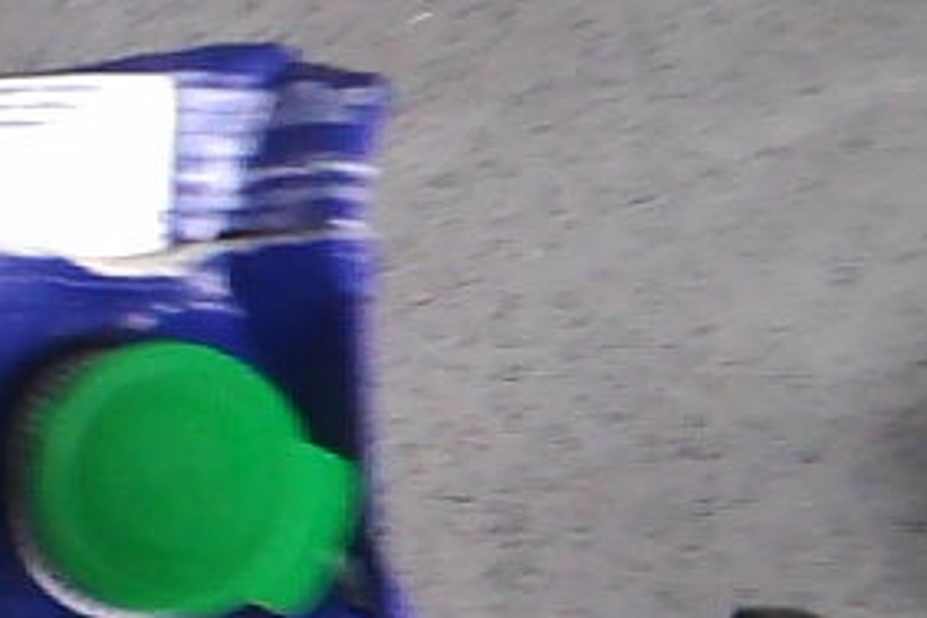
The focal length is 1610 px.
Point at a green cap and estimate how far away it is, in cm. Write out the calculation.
Position in the image: (179, 494)
Opposite edges: (24, 481), (356, 481)
Apparent span = 356 - 24 = 332 px
True span ≈ 3.8 cm
Depth = focal length · true span / apparent span = 1610 · 3.8 / 332 = 18.4 cm
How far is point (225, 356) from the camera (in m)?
0.190
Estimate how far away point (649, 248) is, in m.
0.428
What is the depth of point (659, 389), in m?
0.415
